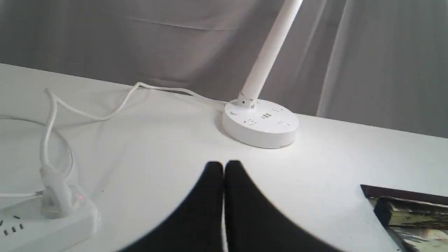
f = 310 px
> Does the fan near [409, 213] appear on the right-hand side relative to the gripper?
yes
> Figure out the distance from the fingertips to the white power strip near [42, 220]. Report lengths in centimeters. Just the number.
26.6
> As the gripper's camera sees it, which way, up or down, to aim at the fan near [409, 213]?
down
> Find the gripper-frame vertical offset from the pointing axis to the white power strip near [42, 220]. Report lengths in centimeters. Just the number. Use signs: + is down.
13.8
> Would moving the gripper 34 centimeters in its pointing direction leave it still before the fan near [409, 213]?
no
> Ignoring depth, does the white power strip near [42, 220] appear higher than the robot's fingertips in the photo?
no
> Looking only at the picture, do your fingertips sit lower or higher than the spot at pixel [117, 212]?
higher
